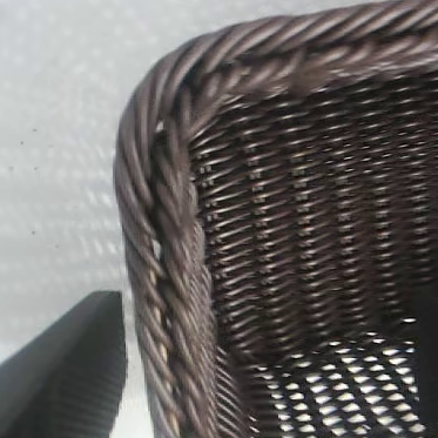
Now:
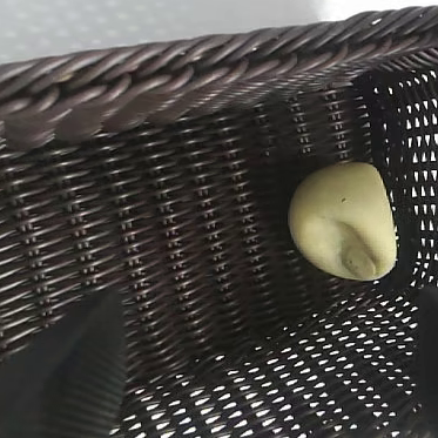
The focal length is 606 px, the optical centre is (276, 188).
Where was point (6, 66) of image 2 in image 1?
[331, 15]
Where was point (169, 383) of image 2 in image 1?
[363, 339]
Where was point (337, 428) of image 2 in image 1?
out of view
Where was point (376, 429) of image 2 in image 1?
out of view
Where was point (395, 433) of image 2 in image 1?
out of view
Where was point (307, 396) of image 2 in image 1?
out of view
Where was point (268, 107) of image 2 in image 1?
out of view
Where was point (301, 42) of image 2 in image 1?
out of view
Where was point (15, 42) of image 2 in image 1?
out of view
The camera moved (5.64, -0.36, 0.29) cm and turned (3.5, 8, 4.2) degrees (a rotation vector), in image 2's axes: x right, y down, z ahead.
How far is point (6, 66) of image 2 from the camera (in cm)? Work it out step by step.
Match in image 1: (331, 15)
Lens distortion: small
Without the rotation = (331, 15) rotated by (-3.5, -8, -4.2) degrees = (235, 54)
Disparity in x = 235 - 6 = 229 px
Pixels from centre = 235 - 276 = -41 px
Depth = (focal length · move right - pixels from centre · move ahead) / disparity = (606 · 5.64 - (-41) · 0.29) / 229 = (3417.84 - (-11.89)) / 229 = 3429.73 / 229 = 15.0 cm
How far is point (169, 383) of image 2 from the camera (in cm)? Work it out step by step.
Match in image 1: (363, 339)
Lens distortion: small
Without the rotation = (363, 339) rotated by (-3.5, -8, -4.2) degrees = (291, 373)
Disparity in x = 291 - 169 = 122 px
Pixels from centre = 291 - 276 = 15 px
Depth = (focal length · move right - pixels from centre · move ahead) / disparity = (606 · 5.64 - 15 · 0.29) / 122 = (3417.84 - 4.35) / 122 = 3413.49 / 122 = 28.0 cm
